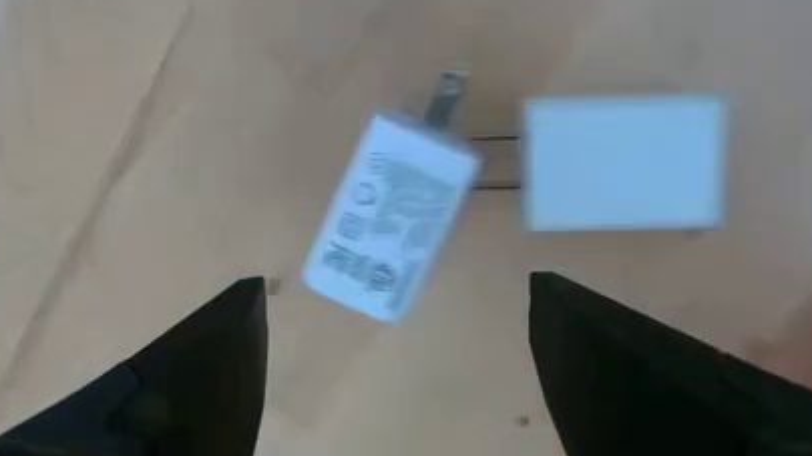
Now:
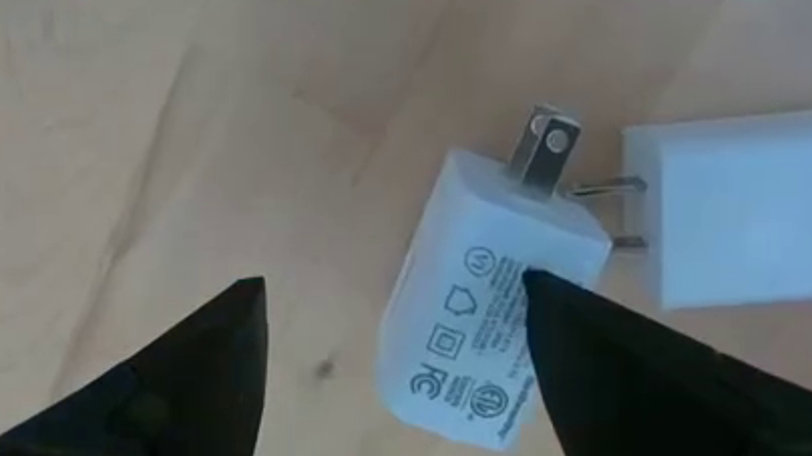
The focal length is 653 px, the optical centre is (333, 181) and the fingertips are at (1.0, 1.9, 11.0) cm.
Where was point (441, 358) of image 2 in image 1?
[347, 239]
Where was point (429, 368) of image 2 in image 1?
[337, 247]
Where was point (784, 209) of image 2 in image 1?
[617, 155]
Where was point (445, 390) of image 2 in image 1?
[349, 266]
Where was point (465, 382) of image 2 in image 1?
[365, 260]
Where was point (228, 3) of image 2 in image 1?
out of view
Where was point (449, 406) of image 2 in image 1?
[352, 280]
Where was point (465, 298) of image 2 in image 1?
[368, 192]
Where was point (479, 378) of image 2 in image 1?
[376, 258]
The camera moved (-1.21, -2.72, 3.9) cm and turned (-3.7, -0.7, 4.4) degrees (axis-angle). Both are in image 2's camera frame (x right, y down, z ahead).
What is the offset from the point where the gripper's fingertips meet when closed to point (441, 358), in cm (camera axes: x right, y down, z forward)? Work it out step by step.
Same point in image 1: (347, 239)
Lens distortion: small
Corrected for the turn = (347, 239) rotated by (3.7, 0.7, -4.4) degrees = (358, 195)
Parallax in y = 195 − 358 = -163 px
Pixels from centre = 195 − 181 = 14 px
Depth = (focal length × move down − pixels from centre × move ahead) ÷ parallax = (653 × (-2.72) − 14 × 3.9) ÷ (-163) = (-1776.16 − 54.6) ÷ (-163) = -1830.76 ÷ (-163) = 11.2 cm
Right of the camera = (x − centre x) × depth ÷ focal length = (441 − 333) × 11.2 ÷ 653 = 1.9 cm
Down from the camera = (y − centre y) × depth ÷ focal length = (358 − 181) × 11.2 ÷ 653 = 3.0 cm
From the fingertips = (right, down, depth) − fingertips = (1.9, 3.0, 11.2) − (1.0, 1.9, 11.0) = (0.9, 1.1, 0.2) cm
Would the fingertips close on that exact spot? maybe
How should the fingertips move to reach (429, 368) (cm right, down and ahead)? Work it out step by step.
Same point in image 1: (337, 247)
Lens distortion: small
Corrected for the turn = (337, 247) rotated by (3.7, 0.7, -4.4) degrees = (348, 204)
Parallax in y = 204 − 368 = -164 px
Pixels from centre = 204 − 181 = 23 px
Depth = (focal length × move down − pixels from centre × move ahead) ÷ parallax = (653 × (-2.72) − 23 × 3.9) ÷ (-164) = (-1776.16 − 89.7) ÷ (-164) = -1865.86 ÷ (-164) = 11.4 cm
Right of the camera = (x − centre x) × depth ÷ focal length = (429 − 333) × 11.4 ÷ 653 = 1.7 cm
Down from the camera = (y − centre y) × depth ÷ focal length = (368 − 181) × 11.4 ÷ 653 = 3.3 cm
From the fingertips = (right, down, depth) − fingertips = (1.7, 3.3, 11.4) − (1.0, 1.9, 11.0) = (0.7, 1.4, 0.4) cm
Would the fingertips close on that exact spot? maybe
